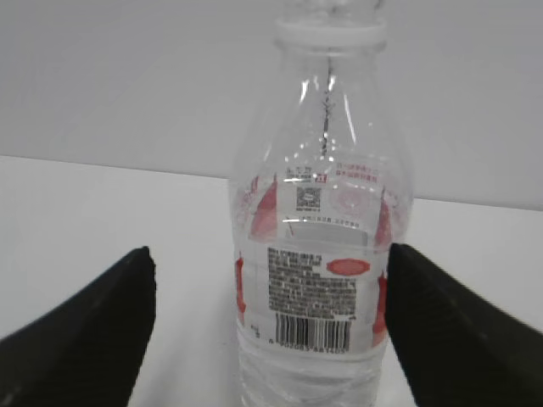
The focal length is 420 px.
> Quick one: depth of point (x=8, y=24)?
Maybe 0.421 meters.
> At what distance from the camera does point (x=421, y=75) appear?
The depth is 0.369 meters.
> In the actual world, the bottle at pixel (x=322, y=246) is how far from point (x=501, y=180)?
They're about 0.332 meters apart.
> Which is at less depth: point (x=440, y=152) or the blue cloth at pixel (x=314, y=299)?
This image doesn't seem to have a blue cloth in it.
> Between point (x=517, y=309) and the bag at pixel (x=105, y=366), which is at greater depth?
No bag in view, so I can't say.
